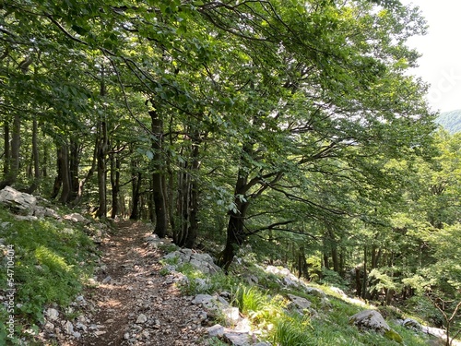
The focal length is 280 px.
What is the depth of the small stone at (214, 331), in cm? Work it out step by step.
Edge pixels: (206, 330), (224, 330)
Physical size ≈ 22.2 cm
Size in the image = 224 − 206 = 18 px
Distance = focal length × physical size ÷ size in the image = 280 × 22.2 ÷ 18 = 345.3 cm
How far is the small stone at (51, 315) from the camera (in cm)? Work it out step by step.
Edge pixels: (45, 314), (59, 314)
Physical size ≈ 18.6 cm
Size in the image = 59 − 45 = 14 px
Distance = focal length × physical size ÷ size in the image = 280 × 18.6 ÷ 14 = 372.0 cm
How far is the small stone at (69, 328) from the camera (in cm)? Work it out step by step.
Edge pixels: (69, 320), (69, 334)
Physical size ≈ 18.3 cm
Size in the image = 334 − 320 = 14 px
Distance = focal length × physical size ÷ size in the image = 280 × 18.3 ÷ 14 = 366.0 cm
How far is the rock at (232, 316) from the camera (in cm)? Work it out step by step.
Edge pixels: (221, 314), (239, 314)
Physical size ≈ 25.6 cm
Size in the image = 239 − 221 = 18 px
Distance = focal length × physical size ÷ size in the image = 280 × 25.6 ÷ 18 = 398.2 cm
